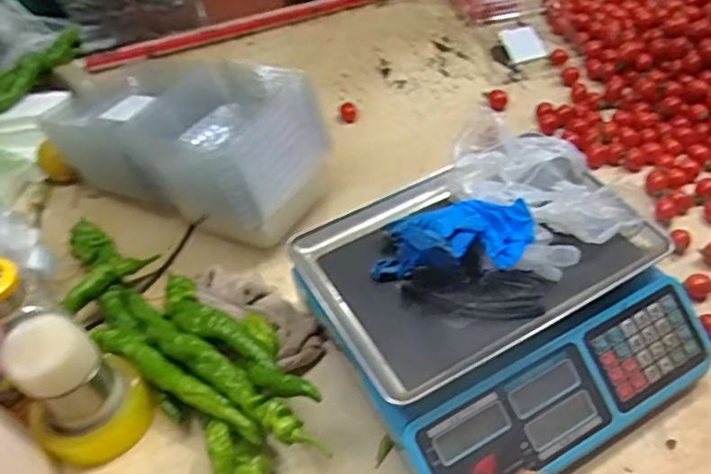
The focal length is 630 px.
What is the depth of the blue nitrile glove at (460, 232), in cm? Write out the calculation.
Endpoints: (389, 243), (535, 230)
True span ≈ 14.4 cm
Span in the image = √((535 - 389)² + (243 - 230)²) = 147 px
Depth = focal length · true span / span in the image = 630 · 14.4 / 147 = 61.7 cm
